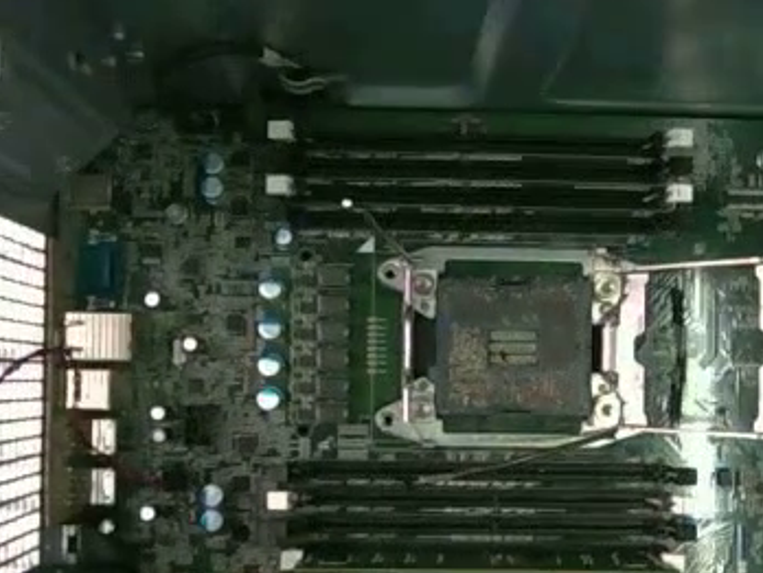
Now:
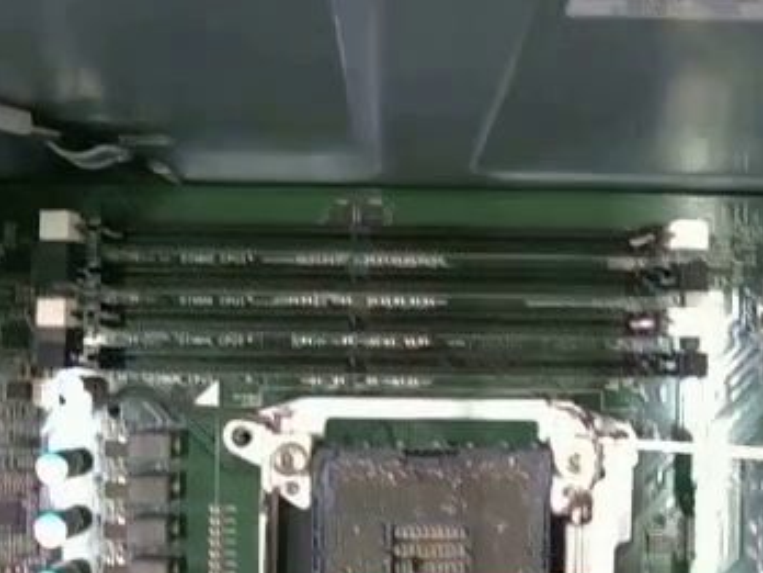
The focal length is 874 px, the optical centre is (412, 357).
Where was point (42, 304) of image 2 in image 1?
[272, 179]
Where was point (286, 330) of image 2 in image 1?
[418, 203]
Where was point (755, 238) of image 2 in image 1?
[724, 146]
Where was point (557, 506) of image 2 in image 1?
[596, 318]
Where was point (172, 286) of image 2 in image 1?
[343, 174]
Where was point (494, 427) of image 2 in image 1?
[554, 266]
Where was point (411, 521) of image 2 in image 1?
[500, 327]
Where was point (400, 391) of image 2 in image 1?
[492, 243]
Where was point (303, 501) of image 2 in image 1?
[430, 313]
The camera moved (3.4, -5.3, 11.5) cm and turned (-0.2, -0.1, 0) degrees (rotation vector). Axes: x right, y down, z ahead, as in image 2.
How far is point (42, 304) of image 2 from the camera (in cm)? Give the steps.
In image 1: (272, 179)
Lens distortion: small
With the camera's turn undone = (272, 179) rotated by (0.2, 0.1, 0) degrees = (273, 176)
Disparity in x = 273 - 42 = 231 px
Pixels from centre = 273 - 412 = -139 px
Depth = (focal length * move right - pixels from centre * move ahead) / disparity = (874 * 3.4 - (-139) * 11.5) / 231 = (2971.6 - (-1598.5)) / 231 = 4570.1 / 231 = 19.8 cm
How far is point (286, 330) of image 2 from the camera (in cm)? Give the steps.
In image 1: (418, 203)
Lens distortion: small
With the camera's turn undone = (418, 203) rotated by (0.2, 0.1, 0) degrees = (420, 200)
Disparity in x = 420 - 286 = 134 px
Pixels from centre = 420 - 412 = 8 px
Depth = (focal length * move right - pixels from centre * move ahead) / disparity = (874 * 3.4 - 8 * 11.5) / 134 = (2971.6 - 92) / 134 = 2879.6 / 134 = 21.5 cm
